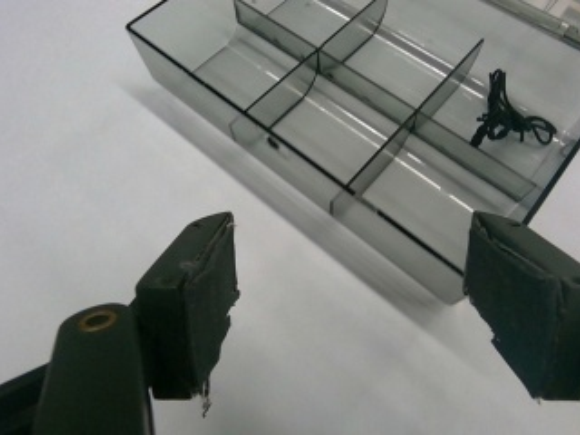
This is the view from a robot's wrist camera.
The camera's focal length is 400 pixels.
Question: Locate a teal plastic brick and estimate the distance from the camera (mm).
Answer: No teal plastic brick visible.

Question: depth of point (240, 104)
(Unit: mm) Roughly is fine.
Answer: 212

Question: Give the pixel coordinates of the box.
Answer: (361, 116)

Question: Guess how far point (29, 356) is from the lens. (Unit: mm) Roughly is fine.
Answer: 167

